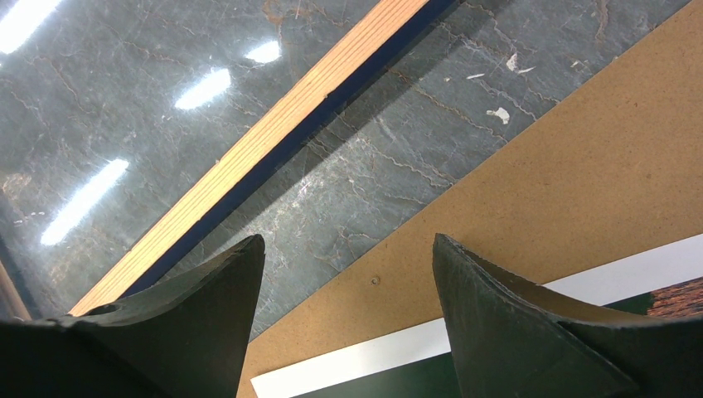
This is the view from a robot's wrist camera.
| the white strip at x=667, y=265 side-to-side offset | 5.2 inches to the right. |
